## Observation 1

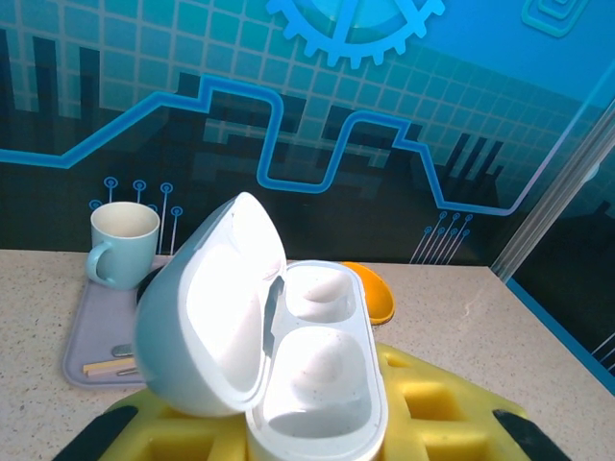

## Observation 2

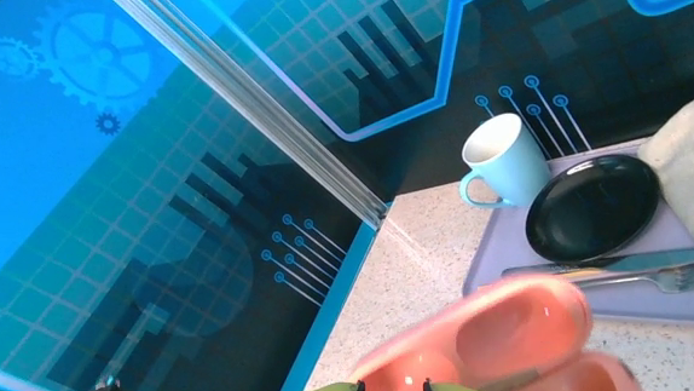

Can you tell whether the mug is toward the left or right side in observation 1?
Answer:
left
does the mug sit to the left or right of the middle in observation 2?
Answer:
right
